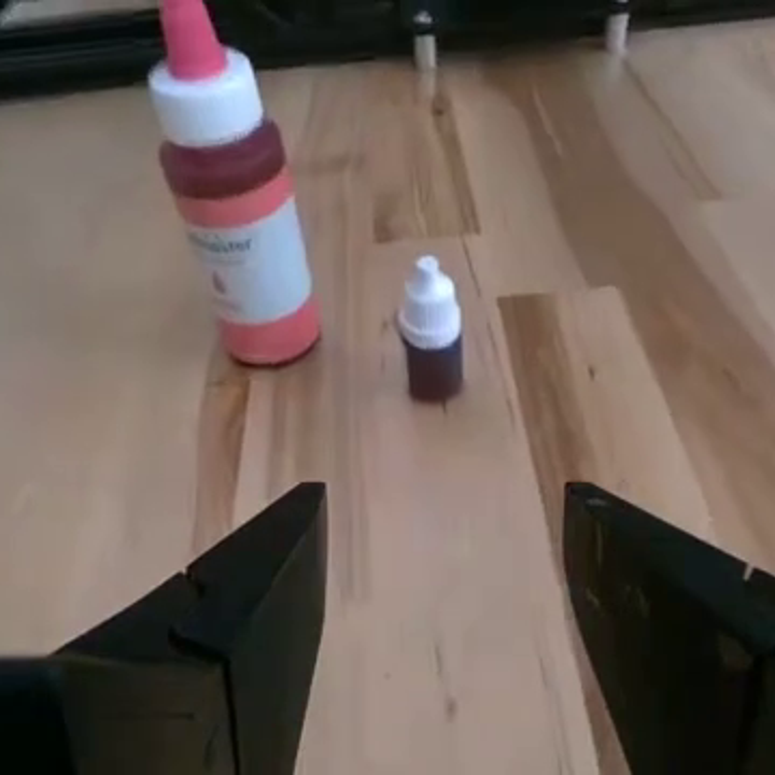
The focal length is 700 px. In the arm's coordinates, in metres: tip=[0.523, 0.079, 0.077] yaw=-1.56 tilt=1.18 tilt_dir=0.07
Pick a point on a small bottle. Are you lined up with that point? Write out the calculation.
Small bottle: at (433, 330)
Spot straight below the gripper: (474, 700)
Error right in the picture ≈ -0.002 m
Error up in the picture ≈ 0.088 m
Picture right, in the arm's axes = (cos(yaw), sin(yaw)) = (cos(-1.56), sin(-1.56)) = (0.011, -1.000)
Picture up, in the arm's axes = (-sin(yaw), cos(yaw)) = (1.000, 0.011)
Move = error right × picture right + error up × picture up = -0.002 × (0.011, -1.000) + 0.088 × (1.000, 0.011) = (0.088, 0.003) m
Goal = tip + move = (0.523, 0.079) + (0.088, 0.003) = (0.611, 0.082) m
Distance to move = √(0.088² + 0.003²) = 0.088 m
Lined up (within 0.02 m)? 0.088 ≥ 0.02, so no
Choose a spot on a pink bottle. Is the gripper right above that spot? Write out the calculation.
Pink bottle: at (235, 192)
Spot straight below the gripper: (474, 700)
Error right in the picture ≈ -0.051 m
Error up in the picture ≈ 0.107 m
Picture right, in the arm's axes = (cos(yaw), sin(yaw)) = (cos(-1.56), sin(-1.56)) = (0.011, -1.000)
Picture up, in the arm's axes = (-sin(yaw), cos(yaw)) = (1.000, 0.011)
Move = error right × picture right + error up × picture up = -0.051 × (0.011, -1.000) + 0.107 × (1.000, 0.011) = (0.106, 0.052) m
Goal = tip + move = (0.523, 0.079) + (0.106, 0.052) = (0.629, 0.131) m
Distance to move = √(0.106² + 0.052²) = 0.118 m
Lined up (within 0.02 m)? 0.118 ≥ 0.02, so no
